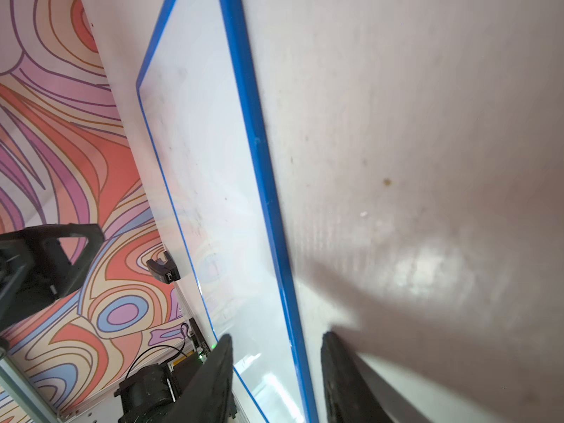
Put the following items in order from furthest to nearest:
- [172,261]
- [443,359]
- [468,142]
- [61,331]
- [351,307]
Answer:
[61,331] → [172,261] → [351,307] → [443,359] → [468,142]

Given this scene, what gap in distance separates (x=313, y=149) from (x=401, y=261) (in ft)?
0.124

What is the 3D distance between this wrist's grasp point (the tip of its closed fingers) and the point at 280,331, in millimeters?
51

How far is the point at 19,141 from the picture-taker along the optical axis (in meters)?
0.450

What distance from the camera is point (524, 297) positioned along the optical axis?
0.044 metres

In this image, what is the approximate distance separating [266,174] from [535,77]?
7.5 cm

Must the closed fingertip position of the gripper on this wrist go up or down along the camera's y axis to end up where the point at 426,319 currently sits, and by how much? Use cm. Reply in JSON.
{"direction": "up", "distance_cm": 2.4}

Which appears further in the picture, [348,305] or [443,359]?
[348,305]

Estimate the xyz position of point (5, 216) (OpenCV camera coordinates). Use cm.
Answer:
(-55.2, 1.0, 47.0)

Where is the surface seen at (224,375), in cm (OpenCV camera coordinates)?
(-1.9, 5.2, 8.0)

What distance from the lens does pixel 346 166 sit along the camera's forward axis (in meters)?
0.063

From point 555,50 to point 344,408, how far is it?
0.293 ft

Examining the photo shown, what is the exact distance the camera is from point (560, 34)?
0.032 m

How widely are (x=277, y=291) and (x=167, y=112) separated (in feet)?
0.498

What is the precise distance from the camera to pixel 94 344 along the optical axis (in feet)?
2.072

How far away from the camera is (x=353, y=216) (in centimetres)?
6.9

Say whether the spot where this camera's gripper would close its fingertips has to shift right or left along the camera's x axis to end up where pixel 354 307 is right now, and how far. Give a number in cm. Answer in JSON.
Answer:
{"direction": "right", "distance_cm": 2.5}

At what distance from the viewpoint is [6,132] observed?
1.434 feet

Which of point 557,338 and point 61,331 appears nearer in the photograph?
point 557,338

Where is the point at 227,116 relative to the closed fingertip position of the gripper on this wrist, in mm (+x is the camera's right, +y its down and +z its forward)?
(-23, -88, 5)

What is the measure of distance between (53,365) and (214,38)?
2.809 feet

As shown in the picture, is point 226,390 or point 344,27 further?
point 226,390

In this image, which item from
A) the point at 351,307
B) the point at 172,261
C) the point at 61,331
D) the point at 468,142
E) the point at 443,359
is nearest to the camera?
the point at 468,142

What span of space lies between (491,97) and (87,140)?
26.01 inches

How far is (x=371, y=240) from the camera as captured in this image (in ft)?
0.223

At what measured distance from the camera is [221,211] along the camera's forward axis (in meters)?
0.156

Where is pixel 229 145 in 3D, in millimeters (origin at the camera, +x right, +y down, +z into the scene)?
(-24, -28, 110)
